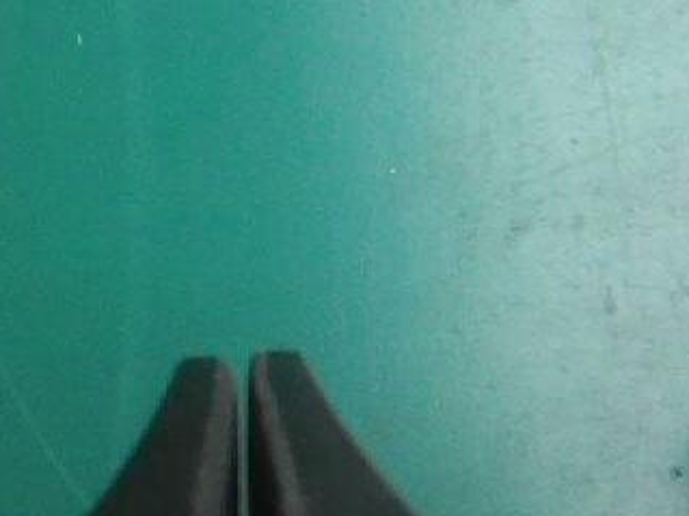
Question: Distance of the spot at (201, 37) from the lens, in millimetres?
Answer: 352 mm

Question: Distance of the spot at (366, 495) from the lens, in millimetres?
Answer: 89 mm

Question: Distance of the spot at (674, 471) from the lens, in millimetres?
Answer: 312 mm

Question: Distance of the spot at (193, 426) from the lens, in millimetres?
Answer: 99 mm

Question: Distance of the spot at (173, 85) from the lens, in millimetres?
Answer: 350 mm

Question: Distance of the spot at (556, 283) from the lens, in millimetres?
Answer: 324 mm

